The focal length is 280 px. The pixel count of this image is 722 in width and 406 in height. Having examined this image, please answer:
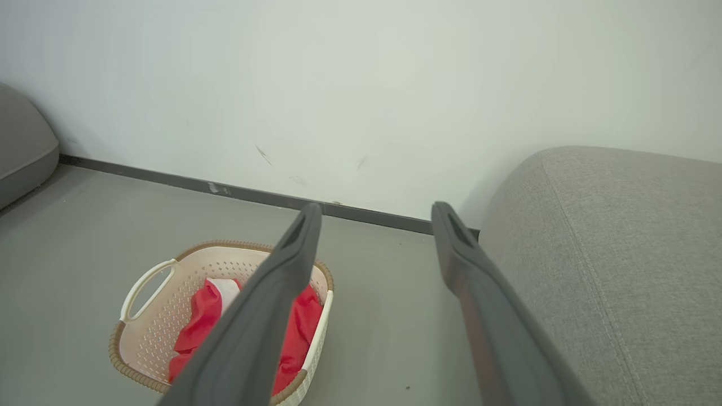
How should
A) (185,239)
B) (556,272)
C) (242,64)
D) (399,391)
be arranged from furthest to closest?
(185,239) → (242,64) → (399,391) → (556,272)

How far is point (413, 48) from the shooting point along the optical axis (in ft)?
1.48

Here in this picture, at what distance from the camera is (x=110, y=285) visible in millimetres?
593

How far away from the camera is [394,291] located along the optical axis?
59.4 cm

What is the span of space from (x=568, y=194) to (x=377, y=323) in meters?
0.39

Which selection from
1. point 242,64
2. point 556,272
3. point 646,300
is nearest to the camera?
point 646,300

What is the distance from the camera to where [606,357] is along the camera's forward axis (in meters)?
0.20

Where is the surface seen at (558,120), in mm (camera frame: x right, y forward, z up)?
(330, 455, 133)

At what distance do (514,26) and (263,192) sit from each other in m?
0.66

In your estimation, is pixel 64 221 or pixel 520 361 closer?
pixel 520 361

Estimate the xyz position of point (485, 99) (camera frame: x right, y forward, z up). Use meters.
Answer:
(0.211, 0.467, 0.171)

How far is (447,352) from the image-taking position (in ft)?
1.64

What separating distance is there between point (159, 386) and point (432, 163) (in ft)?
1.82

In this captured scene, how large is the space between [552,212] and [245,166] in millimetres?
676

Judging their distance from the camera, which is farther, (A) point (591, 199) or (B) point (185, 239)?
(B) point (185, 239)

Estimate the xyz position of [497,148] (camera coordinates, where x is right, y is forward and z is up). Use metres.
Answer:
(0.255, 0.516, 0.098)

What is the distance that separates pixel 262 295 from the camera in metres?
0.07

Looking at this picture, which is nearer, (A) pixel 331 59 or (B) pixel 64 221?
(A) pixel 331 59

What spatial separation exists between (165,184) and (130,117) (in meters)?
0.22

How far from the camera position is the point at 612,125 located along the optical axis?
1.425ft

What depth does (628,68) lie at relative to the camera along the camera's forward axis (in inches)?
15.05

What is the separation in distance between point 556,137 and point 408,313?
421 millimetres

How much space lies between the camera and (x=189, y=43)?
549mm
